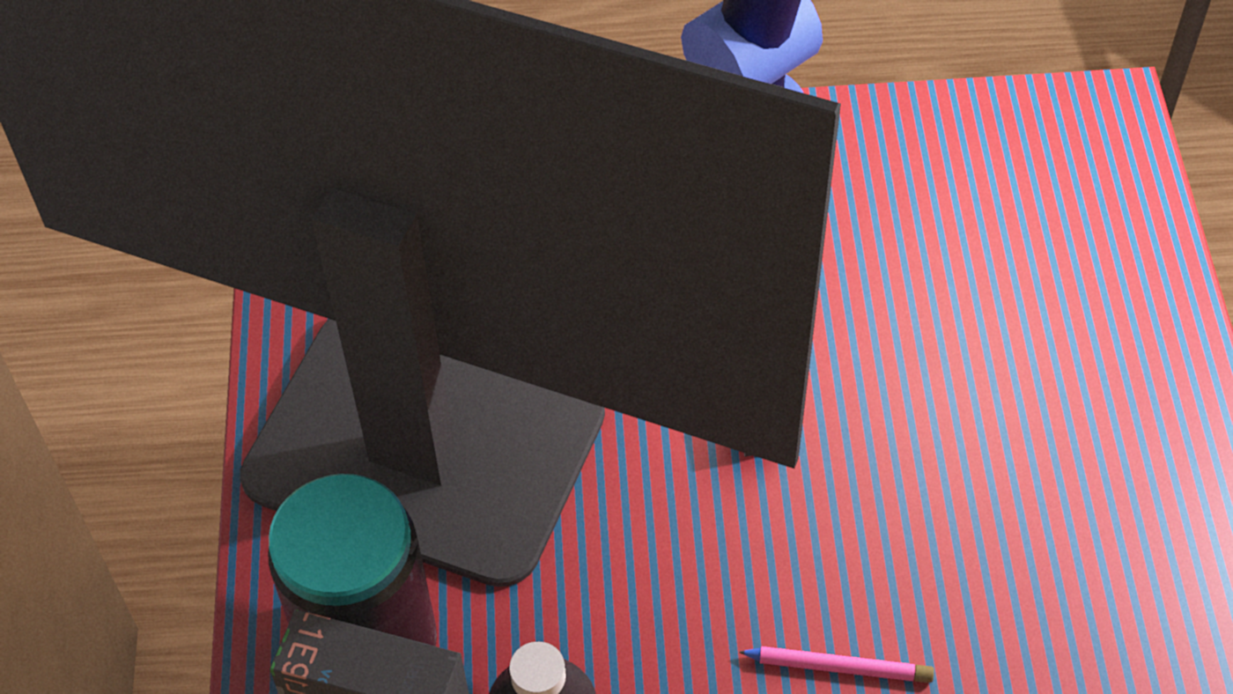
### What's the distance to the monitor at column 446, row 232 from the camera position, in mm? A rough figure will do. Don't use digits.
One thousand one hundred fourteen millimetres.

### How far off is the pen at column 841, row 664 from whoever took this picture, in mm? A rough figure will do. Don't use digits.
One thousand two hundred thirty-eight millimetres.

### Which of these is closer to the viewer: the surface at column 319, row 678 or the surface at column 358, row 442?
The surface at column 319, row 678.

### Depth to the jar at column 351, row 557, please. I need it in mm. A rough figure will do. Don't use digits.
One thousand one hundred twenty-nine millimetres.

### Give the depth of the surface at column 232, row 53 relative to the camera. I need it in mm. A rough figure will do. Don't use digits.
One thousand fifty-three millimetres.

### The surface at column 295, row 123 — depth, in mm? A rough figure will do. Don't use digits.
One thousand eighty-four millimetres.

